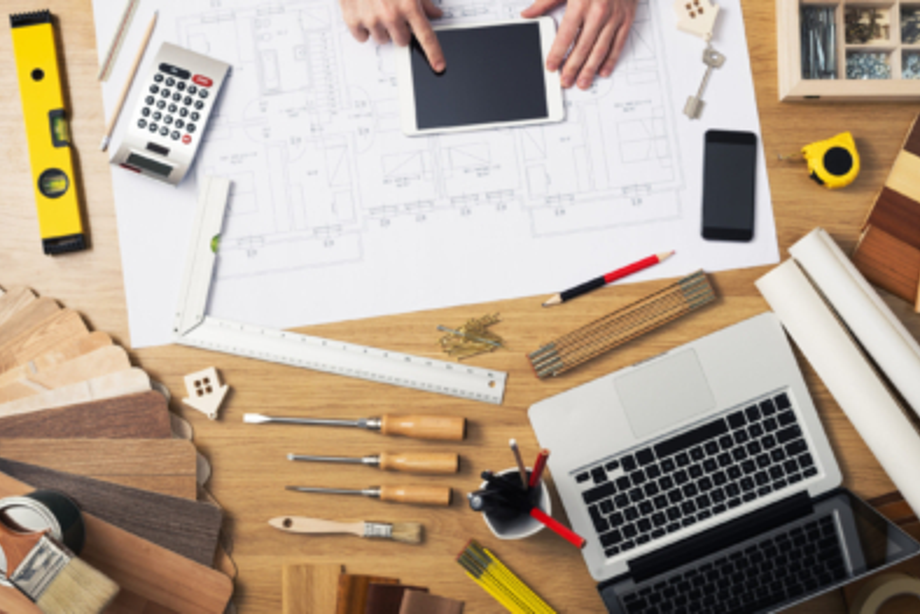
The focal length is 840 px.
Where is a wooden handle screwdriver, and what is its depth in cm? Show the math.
Pixel: (384, 426)
Opposite edges: (246, 419), (463, 428)
Span in the image = sqrt((463 - 246)^2 + (428 - 419)^2) = 217 px
True span ≈ 25.6 cm
Distance from the camera = focal length * true span / span in the image = 840 * 25.6 / 217 = 99.1 cm
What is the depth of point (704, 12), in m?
1.05
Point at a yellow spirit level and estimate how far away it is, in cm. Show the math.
Pixel: (47, 134)
Opposite edges: (29, 12), (64, 253)
Span in the image = sqrt((64 - 29)^2 + (253 - 12)^2) = 244 px
True span ≈ 30.2 cm
Distance from the camera = focal length * true span / span in the image = 840 * 30.2 / 244 = 104.0 cm
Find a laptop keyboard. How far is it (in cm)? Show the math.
Pixel: (697, 475)
Opposite edges: (591, 517), (802, 433)
Span in the image = sqrt((802 - 591)^2 + (517 - 433)^2) = 227 px
True span ≈ 26.4 cm
Distance from the camera = focal length * true span / span in the image = 840 * 26.4 / 227 = 97.7 cm
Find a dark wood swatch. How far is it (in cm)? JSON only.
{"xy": [78, 421], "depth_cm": 98.5}
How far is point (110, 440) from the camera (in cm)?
97.7
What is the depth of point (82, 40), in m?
1.06
